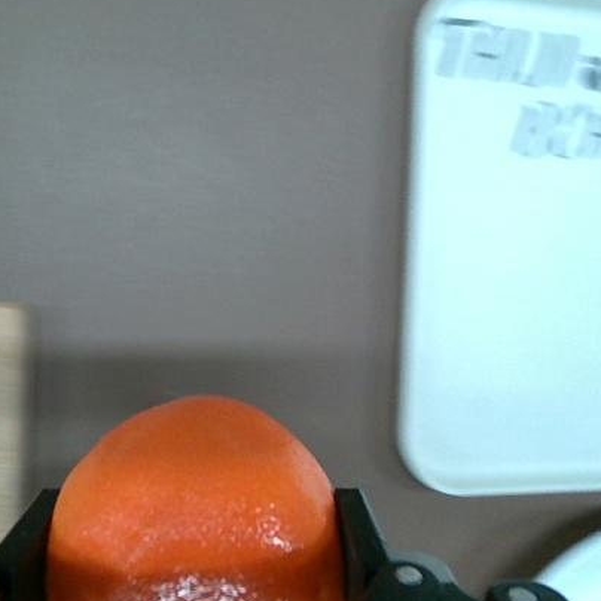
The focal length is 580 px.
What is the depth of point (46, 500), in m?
0.145
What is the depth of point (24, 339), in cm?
26.3
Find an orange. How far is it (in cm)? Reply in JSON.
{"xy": [194, 528], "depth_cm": 12.1}
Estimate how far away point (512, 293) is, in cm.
30.6
